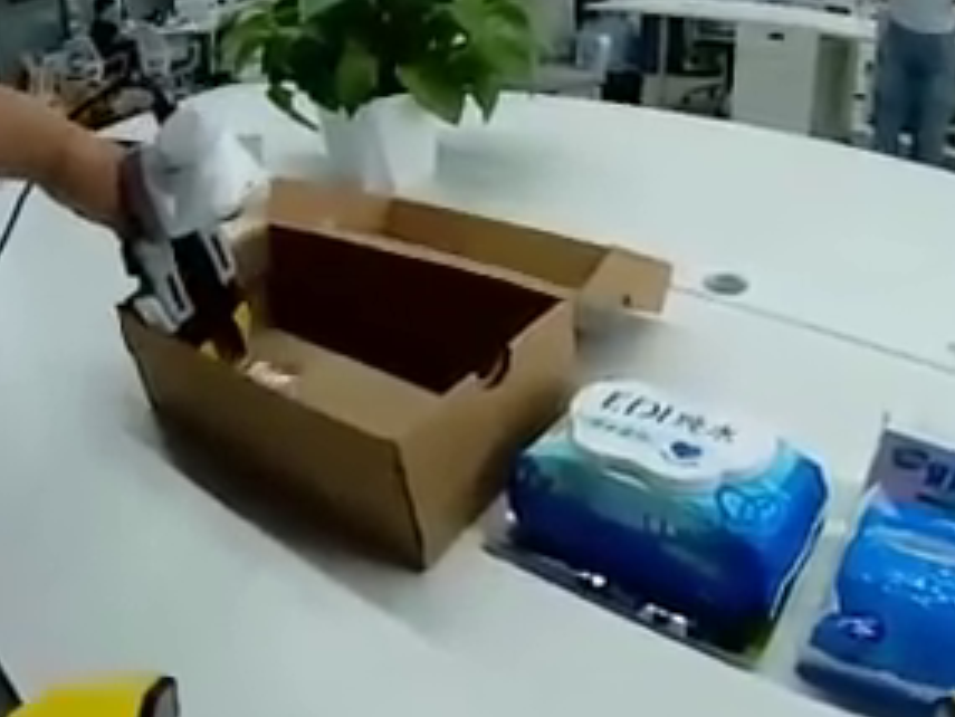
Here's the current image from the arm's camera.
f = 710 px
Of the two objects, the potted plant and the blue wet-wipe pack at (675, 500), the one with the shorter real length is the blue wet-wipe pack.
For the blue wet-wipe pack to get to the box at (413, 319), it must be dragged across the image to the left.
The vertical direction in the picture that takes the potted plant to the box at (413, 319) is down.
